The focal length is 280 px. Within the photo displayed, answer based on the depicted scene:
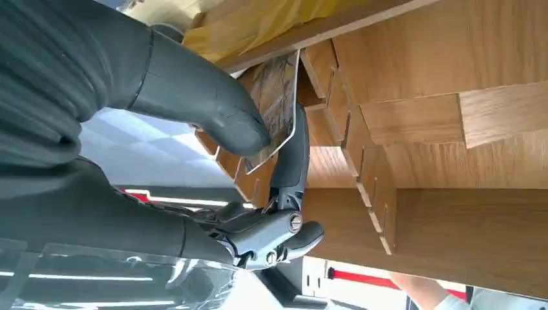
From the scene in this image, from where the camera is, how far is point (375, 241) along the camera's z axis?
0.231 meters

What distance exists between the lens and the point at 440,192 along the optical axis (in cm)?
21.7

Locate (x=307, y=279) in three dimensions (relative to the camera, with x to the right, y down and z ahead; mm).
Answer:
(146, 546, 1236)

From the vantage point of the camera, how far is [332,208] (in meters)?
0.270

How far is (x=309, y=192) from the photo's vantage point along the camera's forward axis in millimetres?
293

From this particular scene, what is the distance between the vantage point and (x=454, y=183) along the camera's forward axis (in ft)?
0.678

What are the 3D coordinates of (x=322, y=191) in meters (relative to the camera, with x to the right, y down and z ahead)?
(0.049, 0.035, 0.284)

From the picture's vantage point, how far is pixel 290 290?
46.98 inches

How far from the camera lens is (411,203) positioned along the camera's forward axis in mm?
226

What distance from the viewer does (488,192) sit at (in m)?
0.200
